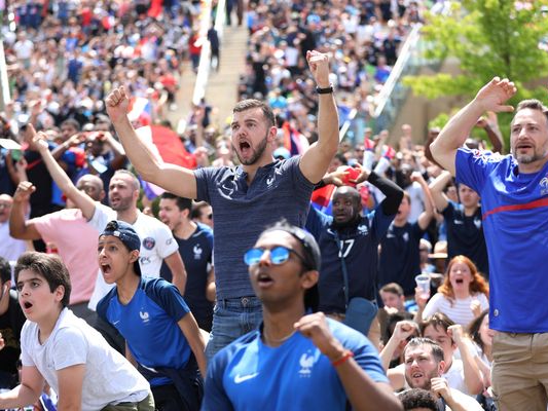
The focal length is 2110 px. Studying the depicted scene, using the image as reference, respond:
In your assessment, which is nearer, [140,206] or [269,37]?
[140,206]

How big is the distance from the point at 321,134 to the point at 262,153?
0.57 m

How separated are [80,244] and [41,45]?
4010 cm

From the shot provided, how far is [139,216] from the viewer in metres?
16.8

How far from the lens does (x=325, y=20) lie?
55.8m

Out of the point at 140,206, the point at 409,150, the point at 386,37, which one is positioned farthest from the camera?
the point at 386,37

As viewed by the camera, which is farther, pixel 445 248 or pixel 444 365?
pixel 445 248

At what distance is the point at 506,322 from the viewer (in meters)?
11.0

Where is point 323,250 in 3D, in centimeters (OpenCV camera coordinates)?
(39, 35, 1671)

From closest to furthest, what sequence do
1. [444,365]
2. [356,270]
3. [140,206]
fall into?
[444,365] < [356,270] < [140,206]

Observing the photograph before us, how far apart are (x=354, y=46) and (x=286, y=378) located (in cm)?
4394

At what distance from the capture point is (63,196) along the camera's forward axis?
23600mm

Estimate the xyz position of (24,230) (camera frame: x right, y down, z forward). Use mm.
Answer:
(-2168, 219, 18348)

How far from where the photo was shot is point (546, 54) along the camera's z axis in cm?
4050

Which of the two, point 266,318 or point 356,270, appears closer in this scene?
point 266,318

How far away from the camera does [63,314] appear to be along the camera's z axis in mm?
11253

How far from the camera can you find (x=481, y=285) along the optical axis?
18615 mm

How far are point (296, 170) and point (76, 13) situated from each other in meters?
51.9

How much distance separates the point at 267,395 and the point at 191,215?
44.8 feet

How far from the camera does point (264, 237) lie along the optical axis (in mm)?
7931

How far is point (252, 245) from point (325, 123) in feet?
2.38

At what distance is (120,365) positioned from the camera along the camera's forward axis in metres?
11.4

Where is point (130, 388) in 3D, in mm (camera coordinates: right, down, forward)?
(-775, 988, 11388)
